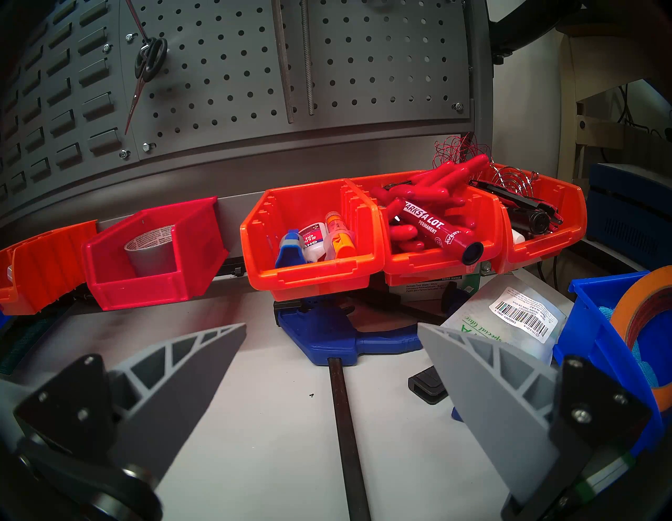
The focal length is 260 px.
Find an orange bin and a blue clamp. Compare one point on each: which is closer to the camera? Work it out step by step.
Orange bin: pixel (285, 208), depth ≈ 31.9 cm
Blue clamp: pixel (323, 332), depth ≈ 26.8 cm
Comparison: 26.8 < 31.9
Answer: blue clamp
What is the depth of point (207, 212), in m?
0.282
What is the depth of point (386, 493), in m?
0.145
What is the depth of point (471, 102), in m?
0.322
